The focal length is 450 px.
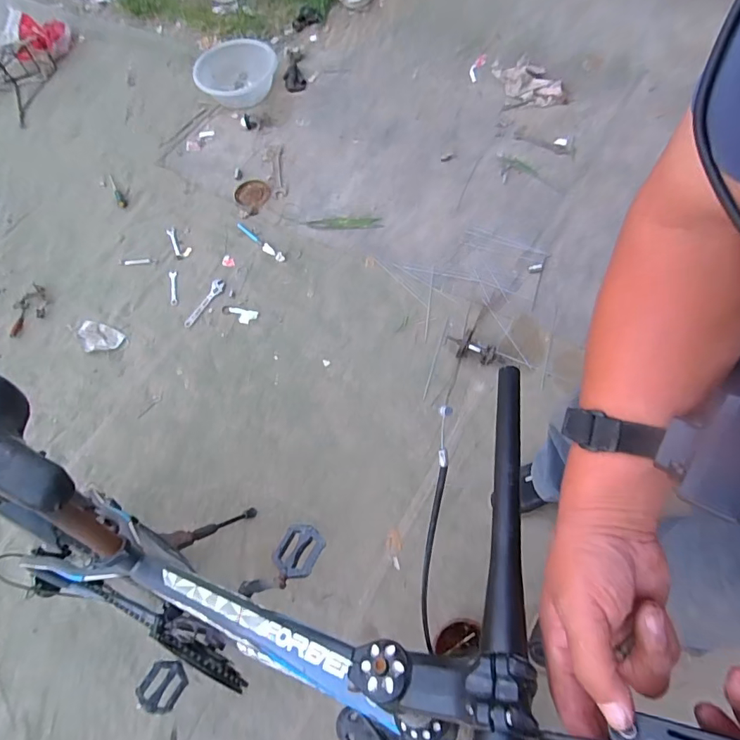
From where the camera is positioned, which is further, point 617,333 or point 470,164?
point 470,164

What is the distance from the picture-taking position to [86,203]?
1.65 m

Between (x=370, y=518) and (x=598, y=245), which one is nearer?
(x=370, y=518)

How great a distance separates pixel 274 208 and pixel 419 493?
1107 millimetres

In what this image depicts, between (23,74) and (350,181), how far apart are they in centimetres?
162.9

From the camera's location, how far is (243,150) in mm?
1727

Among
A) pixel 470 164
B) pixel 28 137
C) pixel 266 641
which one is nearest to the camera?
pixel 266 641

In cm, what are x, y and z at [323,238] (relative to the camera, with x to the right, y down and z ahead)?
(-15.7, -44.8, 152.4)

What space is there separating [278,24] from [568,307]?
6.596 feet

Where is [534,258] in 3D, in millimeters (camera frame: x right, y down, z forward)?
(524, -356, 1423)

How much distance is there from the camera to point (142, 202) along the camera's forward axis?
5.381 feet

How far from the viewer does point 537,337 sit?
4.139 feet

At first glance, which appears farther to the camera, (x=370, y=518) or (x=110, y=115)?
(x=110, y=115)

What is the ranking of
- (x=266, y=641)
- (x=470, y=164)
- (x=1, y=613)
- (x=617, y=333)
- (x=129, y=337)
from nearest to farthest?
(x=617, y=333) < (x=266, y=641) < (x=1, y=613) < (x=129, y=337) < (x=470, y=164)

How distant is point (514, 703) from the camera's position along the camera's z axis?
263 millimetres

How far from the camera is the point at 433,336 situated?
1320 millimetres

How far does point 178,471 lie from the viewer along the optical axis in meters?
1.17

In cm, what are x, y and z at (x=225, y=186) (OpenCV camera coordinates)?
(-54.5, -69.0, 168.0)

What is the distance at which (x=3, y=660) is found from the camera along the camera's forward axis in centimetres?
100.4

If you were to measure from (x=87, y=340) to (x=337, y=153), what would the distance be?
3.684 ft

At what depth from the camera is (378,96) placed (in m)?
1.86

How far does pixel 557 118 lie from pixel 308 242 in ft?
3.40

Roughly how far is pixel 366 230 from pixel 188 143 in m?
0.86
